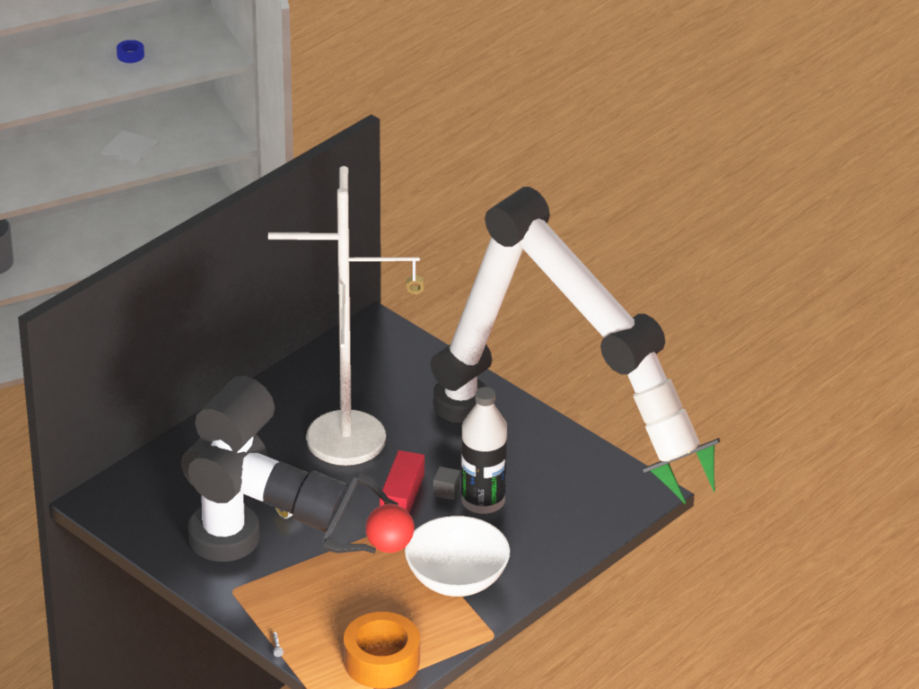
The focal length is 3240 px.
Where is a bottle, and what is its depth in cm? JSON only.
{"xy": [484, 456], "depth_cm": 493.2}
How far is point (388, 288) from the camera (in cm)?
664.7
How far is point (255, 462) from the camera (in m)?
4.757
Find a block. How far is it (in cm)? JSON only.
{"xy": [405, 478], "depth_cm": 500.3}
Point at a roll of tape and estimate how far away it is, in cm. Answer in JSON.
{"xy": [383, 666], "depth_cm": 467.4}
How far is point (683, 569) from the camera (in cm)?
599.4
